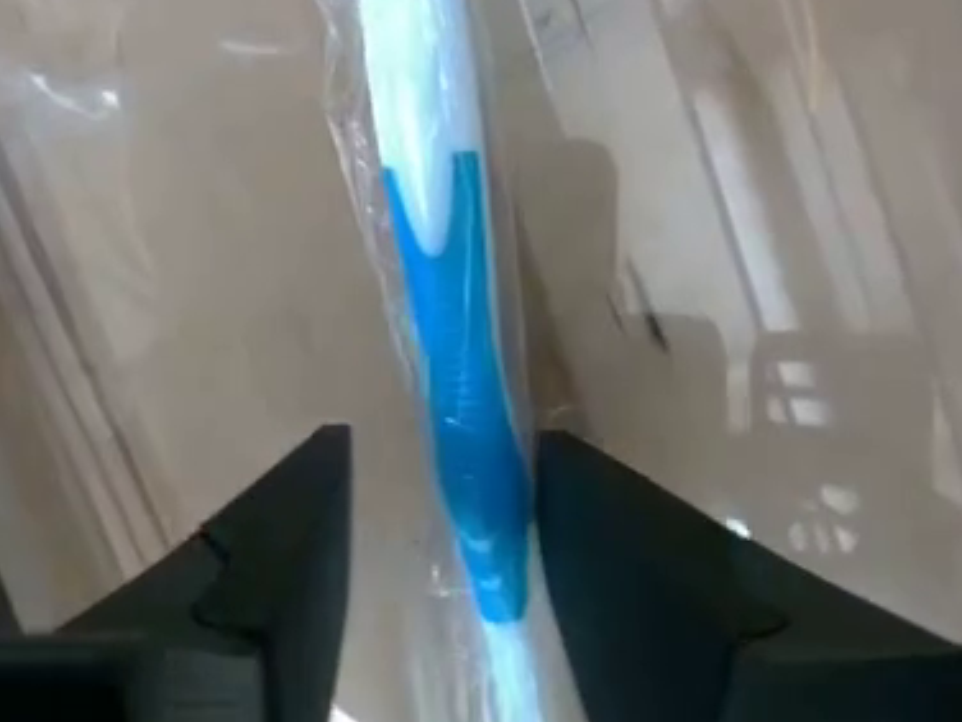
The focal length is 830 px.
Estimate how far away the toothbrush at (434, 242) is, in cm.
9.9
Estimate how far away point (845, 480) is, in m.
0.114
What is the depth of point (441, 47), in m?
0.097
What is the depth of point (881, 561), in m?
0.114
